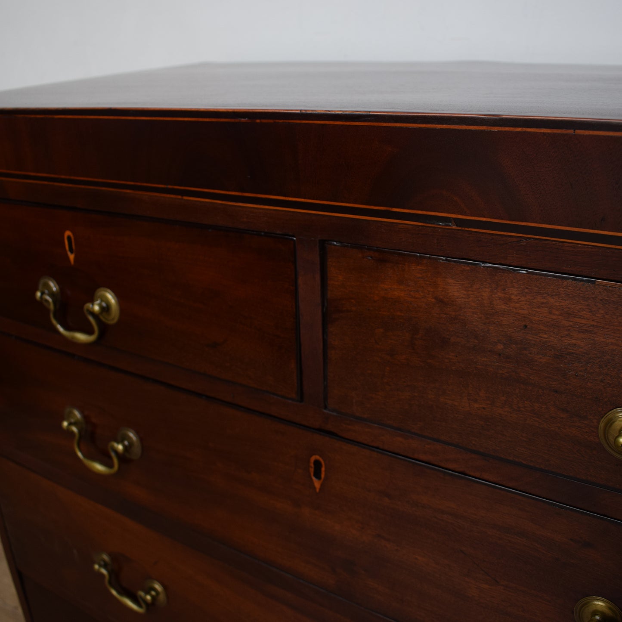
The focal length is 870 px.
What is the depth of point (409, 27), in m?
1.31
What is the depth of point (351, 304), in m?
0.80
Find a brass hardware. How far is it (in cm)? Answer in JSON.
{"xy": [91, 309], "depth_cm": 94.0}
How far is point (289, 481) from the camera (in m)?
0.90
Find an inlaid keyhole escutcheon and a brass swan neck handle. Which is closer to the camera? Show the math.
Inlaid keyhole escutcheon: pixel (317, 471), depth ≈ 88.1 cm
Brass swan neck handle: pixel (114, 447), depth ≈ 99.2 cm
Comparison: 88.1 < 99.2
Closer: inlaid keyhole escutcheon
